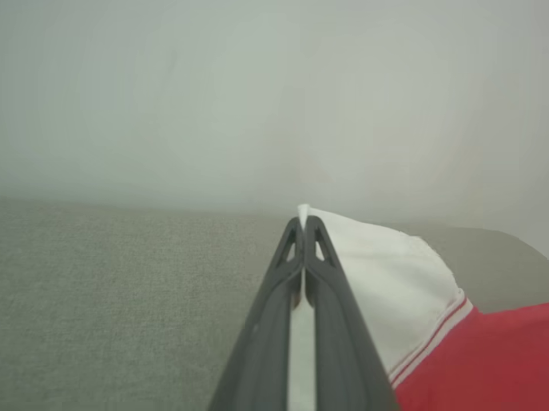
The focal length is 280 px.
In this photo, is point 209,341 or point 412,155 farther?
point 412,155

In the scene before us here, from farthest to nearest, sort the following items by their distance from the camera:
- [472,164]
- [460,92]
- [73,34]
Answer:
[472,164], [460,92], [73,34]

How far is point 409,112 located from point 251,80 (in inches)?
11.72

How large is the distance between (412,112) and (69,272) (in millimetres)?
548

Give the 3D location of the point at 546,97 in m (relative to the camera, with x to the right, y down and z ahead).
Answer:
(0.606, -0.245, 0.555)

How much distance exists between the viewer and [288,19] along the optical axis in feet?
1.25

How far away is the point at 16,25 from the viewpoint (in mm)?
322

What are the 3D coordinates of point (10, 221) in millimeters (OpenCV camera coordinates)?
(-240, 14, 262)

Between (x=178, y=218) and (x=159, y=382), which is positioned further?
(x=178, y=218)

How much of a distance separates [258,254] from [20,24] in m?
0.37

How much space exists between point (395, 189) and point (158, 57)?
495 millimetres

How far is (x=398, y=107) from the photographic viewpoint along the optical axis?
1.605 feet

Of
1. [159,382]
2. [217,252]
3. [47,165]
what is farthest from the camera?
[47,165]

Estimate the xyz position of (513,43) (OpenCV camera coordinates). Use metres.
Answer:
(0.437, -0.301, 0.465)

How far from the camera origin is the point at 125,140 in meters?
0.41

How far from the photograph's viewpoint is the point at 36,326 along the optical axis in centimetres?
18.2

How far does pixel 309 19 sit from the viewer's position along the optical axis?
1.265ft

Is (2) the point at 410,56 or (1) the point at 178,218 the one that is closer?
(1) the point at 178,218

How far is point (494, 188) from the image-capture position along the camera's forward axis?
67.8cm

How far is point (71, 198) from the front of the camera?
43.6 centimetres

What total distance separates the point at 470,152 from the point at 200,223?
0.60 metres

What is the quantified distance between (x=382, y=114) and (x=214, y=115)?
0.953 feet

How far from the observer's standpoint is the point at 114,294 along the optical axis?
0.707ft
